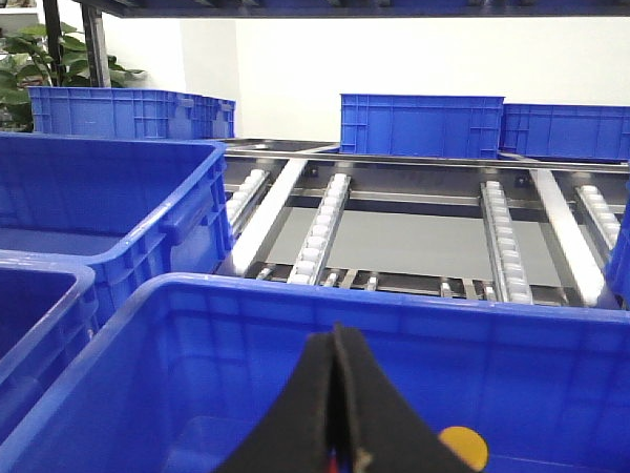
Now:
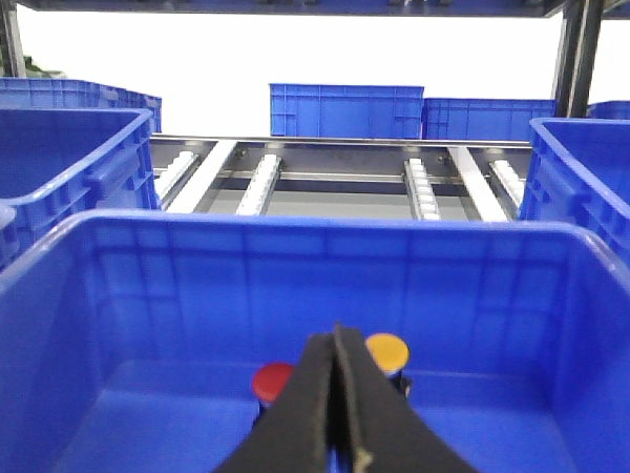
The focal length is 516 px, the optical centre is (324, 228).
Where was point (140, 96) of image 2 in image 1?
[215, 100]
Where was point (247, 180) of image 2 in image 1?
[317, 199]
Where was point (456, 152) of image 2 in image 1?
[538, 175]
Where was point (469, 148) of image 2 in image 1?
[553, 172]
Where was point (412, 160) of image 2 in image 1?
[489, 183]
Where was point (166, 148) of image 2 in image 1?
[238, 166]
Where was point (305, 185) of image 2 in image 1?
[374, 205]
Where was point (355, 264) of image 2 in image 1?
[431, 344]
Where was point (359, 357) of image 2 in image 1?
on the gripper
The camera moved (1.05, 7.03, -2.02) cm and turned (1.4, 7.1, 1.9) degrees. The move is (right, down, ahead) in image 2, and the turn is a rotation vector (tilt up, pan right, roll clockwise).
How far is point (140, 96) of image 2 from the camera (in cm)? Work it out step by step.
Match in image 1: (215, 100)
Lens distortion: small
Corrected for the turn = (215, 100) rotated by (-1.4, -7.1, -1.9) degrees = (143, 114)
Shift in y = 114 − 96 = 18 px
Pixels from centre = 114 − 228 = -114 px
Depth = (focal length × move down − pixels from centre × move ahead) ÷ shift = (516 × 7.03 − (-114) × (-2.02)) ÷ 18 = (3627.48 − 230.28) ÷ 18 = 3397.2 ÷ 18 = 188.7 cm
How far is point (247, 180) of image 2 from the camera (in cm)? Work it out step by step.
Match in image 1: (317, 199)
Lens distortion: small
Corrected for the turn = (317, 199) rotated by (-1.4, -7.1, -1.9) degrees = (252, 213)
Shift in y = 213 − 180 = 33 px
Pixels from centre = 213 − 228 = -15 px
Depth = (focal length × move down − pixels from centre × move ahead) ÷ shift = (516 × 7.03 − (-15) × (-2.02)) ÷ 33 = (3627.48 − 30.3) ÷ 33 = 3597.18 ÷ 33 = 109.0 cm
